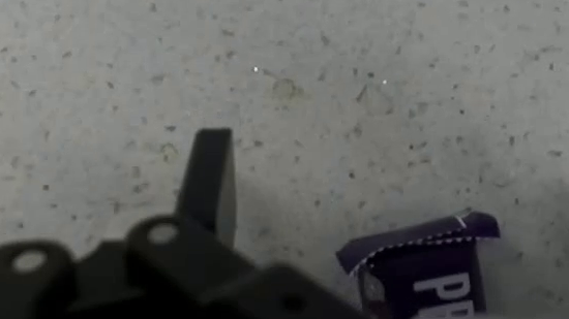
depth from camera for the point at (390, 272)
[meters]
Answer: 0.235 meters
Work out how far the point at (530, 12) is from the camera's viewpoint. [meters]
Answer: 0.230 meters
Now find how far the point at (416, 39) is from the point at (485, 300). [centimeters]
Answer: 9.1 centimeters
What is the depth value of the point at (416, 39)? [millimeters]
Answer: 232 millimeters
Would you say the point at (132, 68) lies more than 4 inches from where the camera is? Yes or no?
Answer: Yes
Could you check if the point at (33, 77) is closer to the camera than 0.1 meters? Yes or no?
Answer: No
